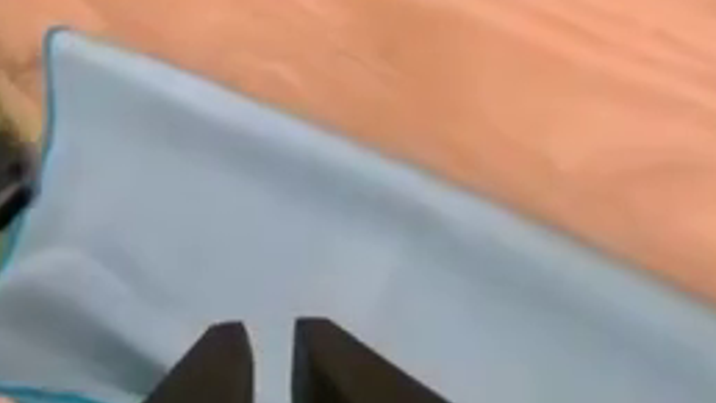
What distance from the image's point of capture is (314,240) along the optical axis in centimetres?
28.3

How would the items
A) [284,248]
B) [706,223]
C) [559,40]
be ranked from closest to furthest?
[706,223], [559,40], [284,248]

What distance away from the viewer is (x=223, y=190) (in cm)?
31.1

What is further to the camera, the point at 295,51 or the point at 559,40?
the point at 295,51

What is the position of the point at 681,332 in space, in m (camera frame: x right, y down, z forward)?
(0.068, 0.028, 0.211)

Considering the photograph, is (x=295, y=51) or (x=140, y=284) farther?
(x=140, y=284)

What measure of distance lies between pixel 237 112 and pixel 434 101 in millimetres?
79

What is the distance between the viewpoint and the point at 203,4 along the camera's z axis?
328 mm

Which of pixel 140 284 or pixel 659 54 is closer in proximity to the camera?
pixel 659 54

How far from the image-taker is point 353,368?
0.092 metres

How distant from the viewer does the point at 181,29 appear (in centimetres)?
33.5

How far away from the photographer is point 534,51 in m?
0.240

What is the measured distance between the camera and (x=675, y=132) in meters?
0.216

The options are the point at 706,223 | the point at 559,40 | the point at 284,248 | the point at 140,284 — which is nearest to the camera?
the point at 706,223

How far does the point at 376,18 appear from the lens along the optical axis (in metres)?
0.275

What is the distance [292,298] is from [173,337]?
0.203 feet

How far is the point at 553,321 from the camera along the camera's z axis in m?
0.231

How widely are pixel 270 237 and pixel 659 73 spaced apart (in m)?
0.129

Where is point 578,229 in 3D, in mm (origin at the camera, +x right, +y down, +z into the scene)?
(51, 7, 229)

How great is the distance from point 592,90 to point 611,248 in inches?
1.49

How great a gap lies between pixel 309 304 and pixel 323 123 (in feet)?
0.185

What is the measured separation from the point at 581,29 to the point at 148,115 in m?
0.171

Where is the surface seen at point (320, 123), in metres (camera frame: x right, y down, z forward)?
(-0.013, -0.024, 0.286)
